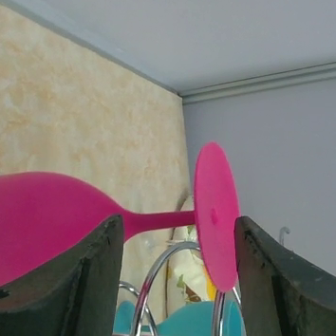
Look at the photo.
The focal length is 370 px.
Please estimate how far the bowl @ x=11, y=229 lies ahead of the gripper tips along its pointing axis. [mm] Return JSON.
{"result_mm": 22}
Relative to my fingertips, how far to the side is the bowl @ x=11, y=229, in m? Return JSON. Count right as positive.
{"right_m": -0.089}
